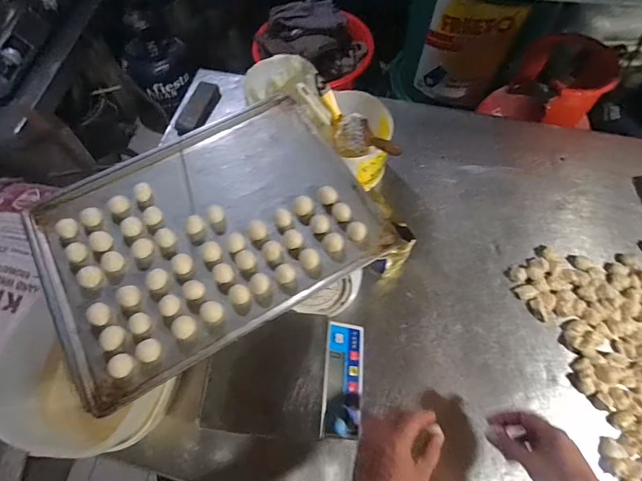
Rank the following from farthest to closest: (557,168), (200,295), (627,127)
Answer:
(627,127) > (557,168) > (200,295)

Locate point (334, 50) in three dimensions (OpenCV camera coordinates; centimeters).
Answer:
(4.2, -60.2, 117.4)

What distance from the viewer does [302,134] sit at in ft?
2.043

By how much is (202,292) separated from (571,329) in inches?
24.66

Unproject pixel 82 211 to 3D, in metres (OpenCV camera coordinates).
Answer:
(-0.354, -0.043, 0.539)

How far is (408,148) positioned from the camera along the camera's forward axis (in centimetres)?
83.2

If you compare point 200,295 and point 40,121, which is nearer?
point 200,295

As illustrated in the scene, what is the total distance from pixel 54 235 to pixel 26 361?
0.616 feet

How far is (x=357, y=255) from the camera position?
531 mm

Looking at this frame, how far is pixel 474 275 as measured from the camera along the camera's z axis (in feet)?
2.332

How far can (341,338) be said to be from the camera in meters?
0.616

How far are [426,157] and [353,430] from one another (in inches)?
22.37

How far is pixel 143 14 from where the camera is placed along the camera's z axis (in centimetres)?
164.9

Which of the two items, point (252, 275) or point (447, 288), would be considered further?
point (447, 288)

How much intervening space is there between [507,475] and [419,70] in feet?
3.526

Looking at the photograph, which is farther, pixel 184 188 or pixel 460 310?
pixel 460 310

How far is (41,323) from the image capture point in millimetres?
557

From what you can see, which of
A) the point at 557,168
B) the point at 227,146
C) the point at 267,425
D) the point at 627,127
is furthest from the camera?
the point at 627,127

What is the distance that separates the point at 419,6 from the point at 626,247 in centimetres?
94.4

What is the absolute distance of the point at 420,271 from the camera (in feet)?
2.335

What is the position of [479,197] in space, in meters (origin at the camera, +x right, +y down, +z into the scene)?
(0.328, -0.090, 0.780)

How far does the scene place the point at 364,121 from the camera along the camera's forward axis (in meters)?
0.683

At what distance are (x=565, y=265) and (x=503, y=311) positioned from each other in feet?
0.509
